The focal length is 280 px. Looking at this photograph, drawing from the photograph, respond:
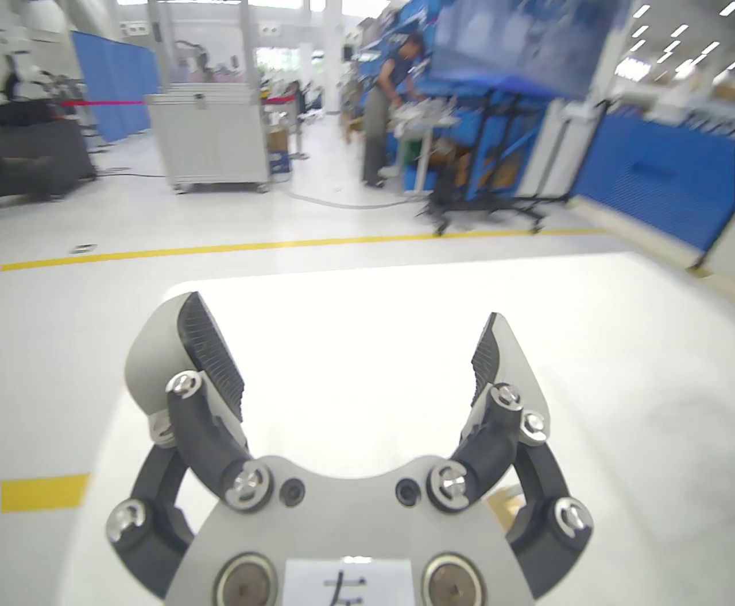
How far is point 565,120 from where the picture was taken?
244.3 cm

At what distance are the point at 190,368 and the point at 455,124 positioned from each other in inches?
134.44

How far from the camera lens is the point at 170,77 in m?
2.19

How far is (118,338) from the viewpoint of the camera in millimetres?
1268

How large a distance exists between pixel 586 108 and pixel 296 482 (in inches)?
134.88

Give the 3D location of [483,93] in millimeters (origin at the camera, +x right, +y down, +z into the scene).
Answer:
(973, -1615, 2022)

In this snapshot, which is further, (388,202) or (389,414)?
(388,202)

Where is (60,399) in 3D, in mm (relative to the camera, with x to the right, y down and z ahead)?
(-1192, 385, 1009)

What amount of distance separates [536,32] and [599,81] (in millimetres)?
1212

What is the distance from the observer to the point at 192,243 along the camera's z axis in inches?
79.74

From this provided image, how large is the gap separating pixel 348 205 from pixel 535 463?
2950 millimetres

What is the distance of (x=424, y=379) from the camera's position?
325 mm

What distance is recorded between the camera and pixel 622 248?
7.393 feet

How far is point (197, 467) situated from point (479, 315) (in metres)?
0.42

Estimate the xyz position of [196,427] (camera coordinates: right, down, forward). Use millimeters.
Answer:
(-42, 32, 70)

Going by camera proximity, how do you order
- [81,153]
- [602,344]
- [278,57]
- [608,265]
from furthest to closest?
[278,57], [81,153], [608,265], [602,344]

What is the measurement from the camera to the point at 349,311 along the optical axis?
0.41 meters

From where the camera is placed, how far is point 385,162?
12.266ft

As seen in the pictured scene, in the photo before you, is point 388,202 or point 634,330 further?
point 388,202

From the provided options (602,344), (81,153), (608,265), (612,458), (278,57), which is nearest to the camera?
(612,458)

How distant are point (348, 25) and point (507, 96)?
4574 millimetres

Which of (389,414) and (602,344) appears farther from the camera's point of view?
(602,344)

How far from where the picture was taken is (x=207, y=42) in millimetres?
2312
